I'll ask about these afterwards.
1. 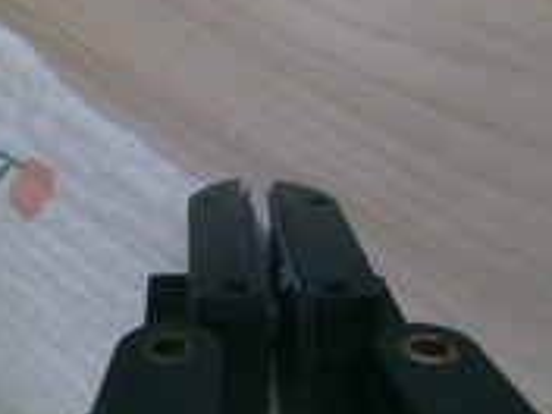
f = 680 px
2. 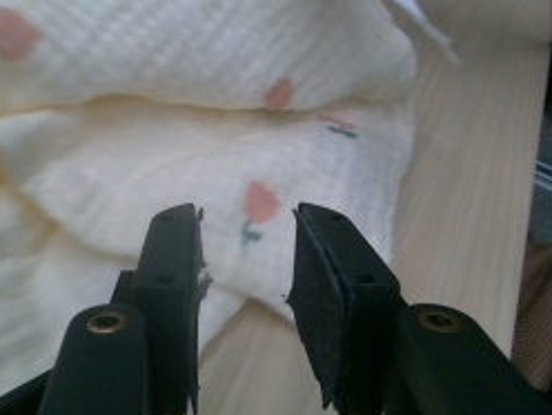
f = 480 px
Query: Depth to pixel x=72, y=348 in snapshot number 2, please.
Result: 6.1 centimeters
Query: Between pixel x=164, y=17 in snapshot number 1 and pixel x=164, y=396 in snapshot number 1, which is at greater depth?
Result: Pixel x=164, y=17 in snapshot number 1
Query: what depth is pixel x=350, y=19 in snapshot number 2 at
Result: 21.5 centimeters
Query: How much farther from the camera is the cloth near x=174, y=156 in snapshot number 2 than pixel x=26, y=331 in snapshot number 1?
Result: 3.7 centimeters
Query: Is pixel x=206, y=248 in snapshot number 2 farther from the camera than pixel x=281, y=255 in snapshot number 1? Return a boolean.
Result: True
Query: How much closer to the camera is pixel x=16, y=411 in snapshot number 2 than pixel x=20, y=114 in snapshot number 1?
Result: 11.7 centimeters
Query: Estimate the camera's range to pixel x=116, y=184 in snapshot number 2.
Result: 17.6 centimeters
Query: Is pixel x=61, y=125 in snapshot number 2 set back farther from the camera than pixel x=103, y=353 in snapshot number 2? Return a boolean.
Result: True
